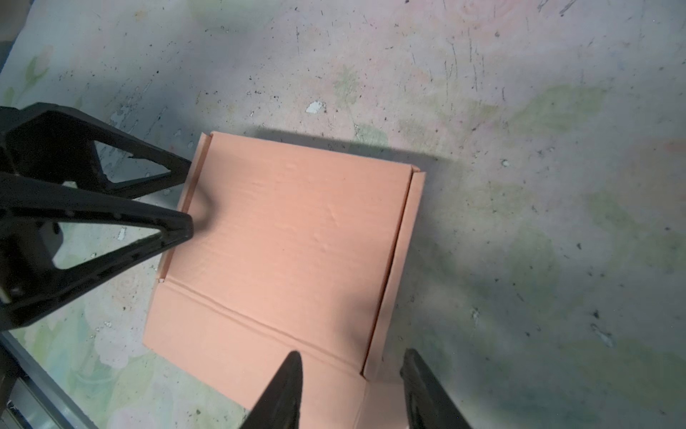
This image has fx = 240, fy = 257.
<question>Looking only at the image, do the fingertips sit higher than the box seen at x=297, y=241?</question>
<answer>no</answer>
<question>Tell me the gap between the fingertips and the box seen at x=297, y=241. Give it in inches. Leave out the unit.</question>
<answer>2.6</answer>
